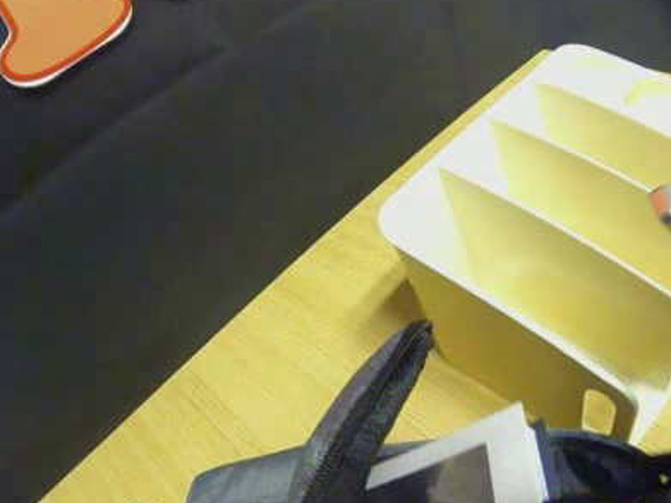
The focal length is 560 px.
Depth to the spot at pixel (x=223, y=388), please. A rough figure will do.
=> ~60 centimetres
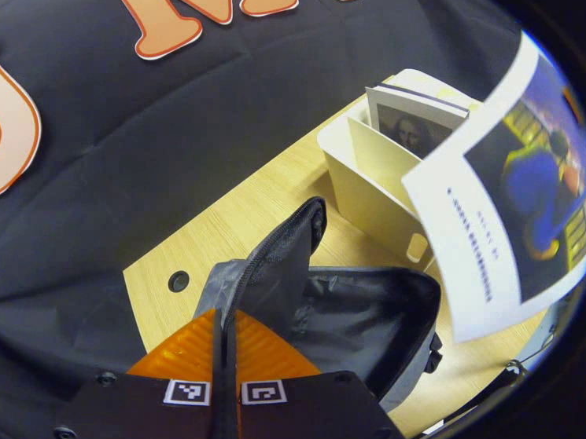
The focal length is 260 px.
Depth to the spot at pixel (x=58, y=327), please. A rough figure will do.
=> ~41 centimetres
